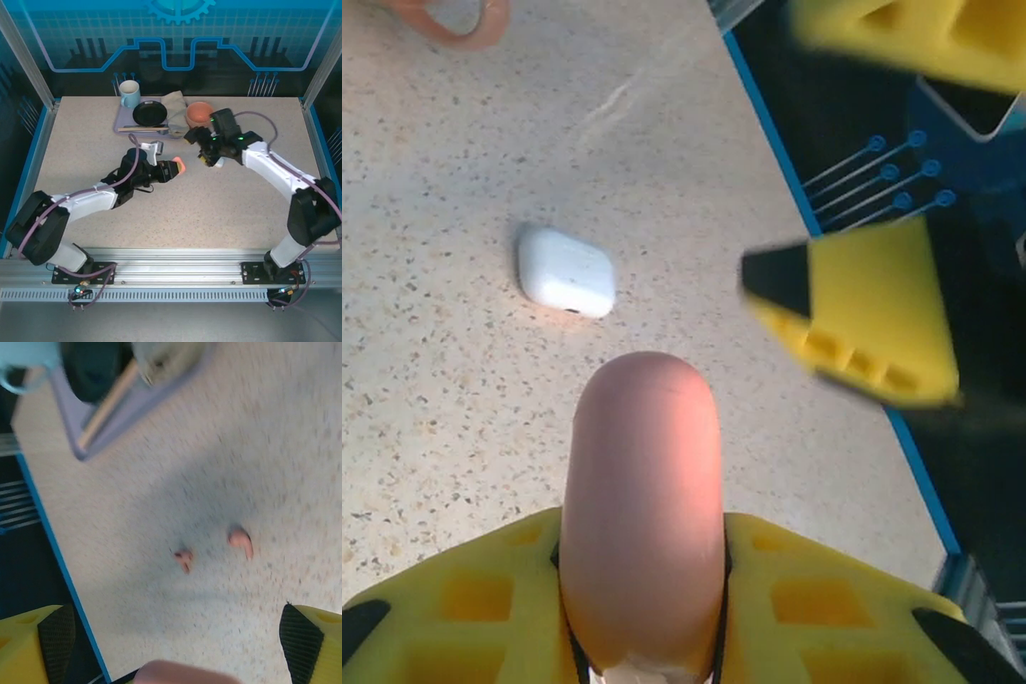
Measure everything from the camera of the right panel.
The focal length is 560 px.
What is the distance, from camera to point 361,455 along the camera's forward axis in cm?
19.7

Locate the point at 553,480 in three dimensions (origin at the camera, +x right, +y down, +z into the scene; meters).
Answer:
(-0.062, 0.066, 0.258)

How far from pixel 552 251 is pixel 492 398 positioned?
8.3 centimetres

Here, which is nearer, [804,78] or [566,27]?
[566,27]

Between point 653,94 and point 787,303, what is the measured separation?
1.269 ft

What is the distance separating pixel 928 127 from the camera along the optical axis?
62.0cm

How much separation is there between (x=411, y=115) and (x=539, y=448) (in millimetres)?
180

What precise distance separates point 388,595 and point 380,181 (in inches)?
9.20

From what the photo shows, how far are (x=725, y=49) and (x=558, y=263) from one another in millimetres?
496

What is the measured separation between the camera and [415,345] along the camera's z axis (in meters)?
0.229

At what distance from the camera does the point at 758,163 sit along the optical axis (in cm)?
60.2

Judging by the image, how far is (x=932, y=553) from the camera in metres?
0.572

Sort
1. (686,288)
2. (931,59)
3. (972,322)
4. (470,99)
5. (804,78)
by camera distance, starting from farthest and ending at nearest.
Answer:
(804,78)
(686,288)
(470,99)
(972,322)
(931,59)

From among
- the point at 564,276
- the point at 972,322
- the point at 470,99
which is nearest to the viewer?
the point at 972,322

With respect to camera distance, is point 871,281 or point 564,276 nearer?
point 871,281

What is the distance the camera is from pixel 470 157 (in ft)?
0.955

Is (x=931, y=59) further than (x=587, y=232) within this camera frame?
No

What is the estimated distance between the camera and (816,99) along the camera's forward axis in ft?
2.234

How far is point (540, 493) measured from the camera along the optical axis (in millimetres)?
250

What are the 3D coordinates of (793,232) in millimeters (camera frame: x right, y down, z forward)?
(115, -116, 603)

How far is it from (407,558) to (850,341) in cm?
17.3

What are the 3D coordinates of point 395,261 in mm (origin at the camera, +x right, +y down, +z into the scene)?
(-128, -36, 235)

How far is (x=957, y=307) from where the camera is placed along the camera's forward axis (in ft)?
0.516
